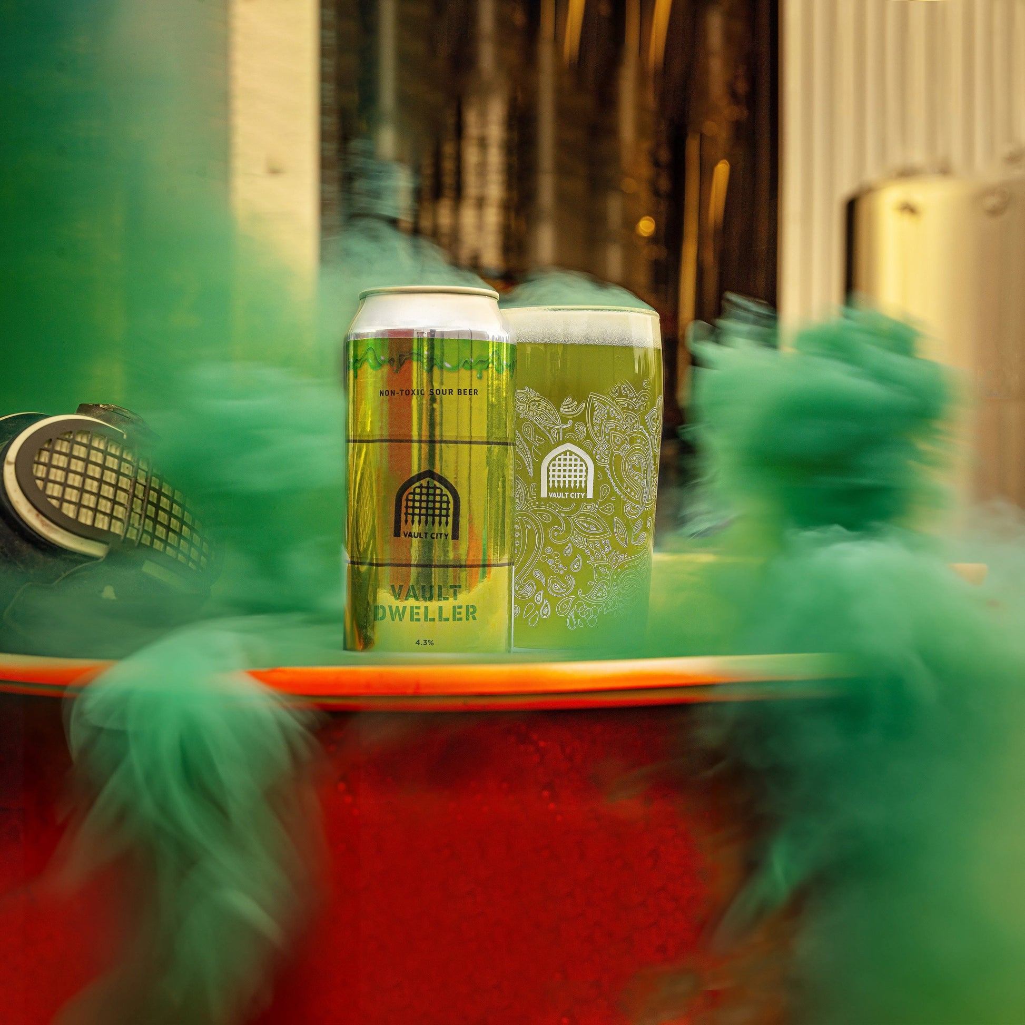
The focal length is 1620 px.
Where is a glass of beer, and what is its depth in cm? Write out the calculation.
Location: (584, 474)
Endpoints: (578, 647), (590, 308)
Span in the image = √((590 − 578)² + (647 − 308)²) = 339 px
Real span ≈ 14.7 cm
Depth = focal length × real span ÷ span in the image = 1620 × 14.7 ÷ 339 = 70.2 cm
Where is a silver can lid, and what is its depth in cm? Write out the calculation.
Location: (429, 290)
Endpoints: (360, 292), (497, 293)
Span in the image = √((497 − 360)² + (293 − 292)²) = 137 px
Real span ≈ 5.6 cm
Depth = focal length × real span ÷ span in the image = 1620 × 5.6 ÷ 137 = 66.2 cm
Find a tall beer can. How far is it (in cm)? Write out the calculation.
Location: (431, 471)
Endpoints: (427, 649), (431, 289)
Span in the image = √((431 − 427)² + (649 − 289)²) = 360 px
Real span ≈ 14.7 cm
Depth = focal length × real span ÷ span in the image = 1620 × 14.7 ÷ 360 = 66.2 cm
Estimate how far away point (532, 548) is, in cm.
70.8
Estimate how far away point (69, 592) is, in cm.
67.4
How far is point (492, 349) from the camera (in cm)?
66.5
